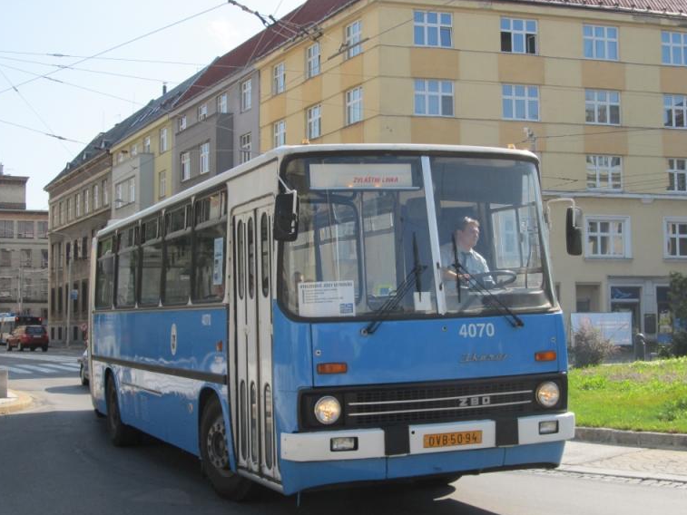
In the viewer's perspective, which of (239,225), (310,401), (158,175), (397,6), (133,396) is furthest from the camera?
(158,175)

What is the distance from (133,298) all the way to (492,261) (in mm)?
5861

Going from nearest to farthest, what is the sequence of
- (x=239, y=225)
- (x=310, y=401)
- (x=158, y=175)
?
(x=310, y=401) < (x=239, y=225) < (x=158, y=175)

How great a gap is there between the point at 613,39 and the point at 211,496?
37.1 meters

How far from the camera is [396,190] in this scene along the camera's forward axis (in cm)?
734

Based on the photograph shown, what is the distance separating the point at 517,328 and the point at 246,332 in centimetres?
224

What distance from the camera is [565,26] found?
1602 inches

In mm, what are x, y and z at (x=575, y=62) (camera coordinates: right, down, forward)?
(9941, -8369, 40943)

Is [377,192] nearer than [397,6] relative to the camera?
Yes

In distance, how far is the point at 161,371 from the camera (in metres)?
10.5

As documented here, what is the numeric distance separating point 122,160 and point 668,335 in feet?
138

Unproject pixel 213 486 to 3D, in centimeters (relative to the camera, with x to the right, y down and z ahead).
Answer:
(-120, 212, 885)

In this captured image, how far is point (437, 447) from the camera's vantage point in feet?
22.7

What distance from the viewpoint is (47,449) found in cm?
1270

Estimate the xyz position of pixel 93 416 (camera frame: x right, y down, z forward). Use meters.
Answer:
(-4.51, 2.88, 17.26)

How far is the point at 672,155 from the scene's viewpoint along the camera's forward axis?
139ft

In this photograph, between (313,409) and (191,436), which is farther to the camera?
(191,436)

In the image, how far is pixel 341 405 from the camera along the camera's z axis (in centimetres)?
685

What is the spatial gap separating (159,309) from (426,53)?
29.6 metres

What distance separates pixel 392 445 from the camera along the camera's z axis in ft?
22.4

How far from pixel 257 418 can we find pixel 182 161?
4691 centimetres

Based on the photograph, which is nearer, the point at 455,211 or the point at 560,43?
the point at 455,211

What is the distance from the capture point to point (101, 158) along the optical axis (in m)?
71.0
